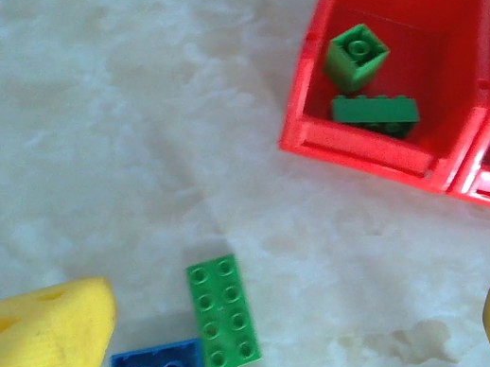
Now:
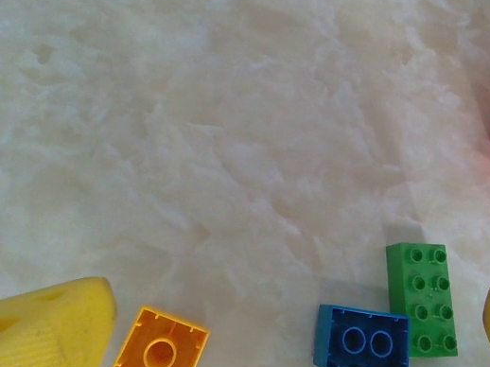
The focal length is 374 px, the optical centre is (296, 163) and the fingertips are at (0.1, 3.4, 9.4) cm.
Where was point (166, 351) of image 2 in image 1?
out of view
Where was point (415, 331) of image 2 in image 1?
[208, 350]
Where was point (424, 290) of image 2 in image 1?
[212, 307]
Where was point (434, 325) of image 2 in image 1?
[226, 338]
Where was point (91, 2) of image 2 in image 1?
out of view
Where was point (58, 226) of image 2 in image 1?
out of view
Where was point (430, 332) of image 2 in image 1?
[223, 346]
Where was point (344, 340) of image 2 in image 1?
out of view
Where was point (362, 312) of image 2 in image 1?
[147, 351]
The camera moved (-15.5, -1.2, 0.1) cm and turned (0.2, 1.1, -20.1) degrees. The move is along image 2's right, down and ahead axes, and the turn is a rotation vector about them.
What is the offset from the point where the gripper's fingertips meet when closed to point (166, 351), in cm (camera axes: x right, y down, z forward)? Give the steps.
In image 1: out of view, so can't triangulate
Depth ≈ 16.0 cm
Right of the camera ≈ -5.7 cm
Down from the camera ≈ 8.2 cm
Offset = (right, down, depth) - fingertips = (-5.7, 8.2, 16.0) - (0.1, 3.4, 9.4) = (-5.8, 4.8, 6.6) cm
Would closing now pinch that exact spot? no
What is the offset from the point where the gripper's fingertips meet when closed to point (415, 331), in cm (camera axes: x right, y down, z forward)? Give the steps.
In image 1: (208, 350)
Lens distortion: small
Without the rotation = (208, 350) rotated by (-0.2, -1.1, 20.1) degrees = (141, 310)
Parallax in x = 141 - 415 = -274 px
Pixels from centre = 141 - 296 = -155 px
Depth = (focal length * move right - pixels from centre * move ahead) / parallax = (374 * (-15.5) - (-155) * 0.1) / (-274) = (-5797 - (-15.5)) / (-274) = -5781.5 / (-274) = 21.1 cm
Right of the camera = (x - centre x) * depth / focal length = (415 - 296) * 21.1 / 374 = 6.7 cm
Down from the camera = (y - centre y) * depth / focal length = (331 - 163) * 21.1 / 374 = 9.5 cm
Offset = (right, down, depth) - fingertips = (6.7, 9.5, 21.1) - (0.1, 3.4, 9.4) = (6.6, 6.1, 11.7) cm
Would closing now pinch that exact spot? no
